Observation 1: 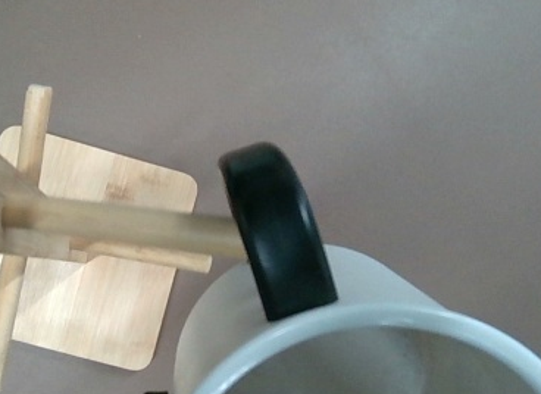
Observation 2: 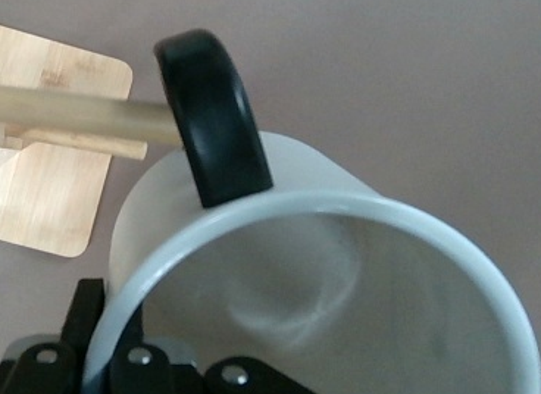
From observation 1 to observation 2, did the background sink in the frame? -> no
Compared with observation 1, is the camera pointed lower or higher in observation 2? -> lower
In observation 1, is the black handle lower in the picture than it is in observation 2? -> yes
